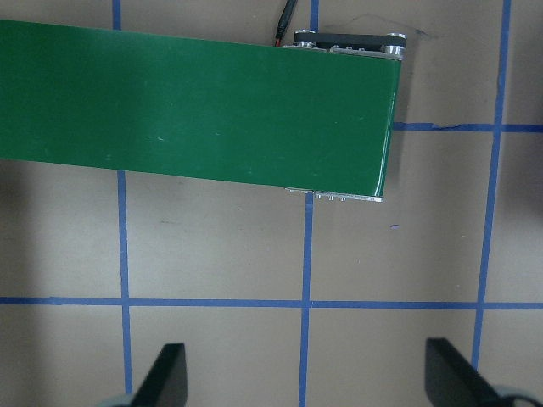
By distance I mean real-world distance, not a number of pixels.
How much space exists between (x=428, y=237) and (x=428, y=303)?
94mm

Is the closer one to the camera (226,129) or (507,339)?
(226,129)

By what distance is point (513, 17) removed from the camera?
1.598 ft

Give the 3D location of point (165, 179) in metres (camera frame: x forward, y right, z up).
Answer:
(0.510, -0.144, 0.028)

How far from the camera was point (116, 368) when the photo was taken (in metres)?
0.55

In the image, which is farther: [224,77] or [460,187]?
[460,187]

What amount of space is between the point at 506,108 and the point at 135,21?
48.2 centimetres

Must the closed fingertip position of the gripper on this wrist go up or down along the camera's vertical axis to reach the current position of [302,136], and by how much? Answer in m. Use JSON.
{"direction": "up", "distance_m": 0.131}

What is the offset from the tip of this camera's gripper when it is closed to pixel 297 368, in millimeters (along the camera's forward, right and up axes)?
(393, 18, -176)

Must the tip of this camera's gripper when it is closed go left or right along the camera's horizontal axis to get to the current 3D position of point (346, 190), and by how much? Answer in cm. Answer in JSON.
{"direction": "right", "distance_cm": 6.8}

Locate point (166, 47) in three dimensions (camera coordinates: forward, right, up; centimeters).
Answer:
(42.0, -11.8, 16.5)

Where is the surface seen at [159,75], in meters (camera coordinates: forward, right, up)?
(0.424, -0.127, 0.135)

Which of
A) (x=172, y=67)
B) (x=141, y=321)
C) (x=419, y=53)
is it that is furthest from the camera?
(x=141, y=321)

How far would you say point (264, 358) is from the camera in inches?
21.63

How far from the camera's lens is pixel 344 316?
0.54m

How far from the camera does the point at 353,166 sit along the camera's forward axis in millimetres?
438

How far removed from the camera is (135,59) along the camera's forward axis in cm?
42.2

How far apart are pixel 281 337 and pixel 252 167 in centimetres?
25.3

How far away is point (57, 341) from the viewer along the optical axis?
54.2 centimetres

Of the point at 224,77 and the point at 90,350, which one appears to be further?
the point at 90,350

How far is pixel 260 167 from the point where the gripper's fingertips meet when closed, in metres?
0.30

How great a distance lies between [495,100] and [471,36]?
0.09m

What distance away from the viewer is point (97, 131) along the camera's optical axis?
432mm

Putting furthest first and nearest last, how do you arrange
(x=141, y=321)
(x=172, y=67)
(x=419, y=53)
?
(x=141, y=321)
(x=419, y=53)
(x=172, y=67)

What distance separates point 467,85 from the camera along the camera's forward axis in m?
0.50

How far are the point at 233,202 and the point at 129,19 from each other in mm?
260

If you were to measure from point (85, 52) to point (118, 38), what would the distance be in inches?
1.53
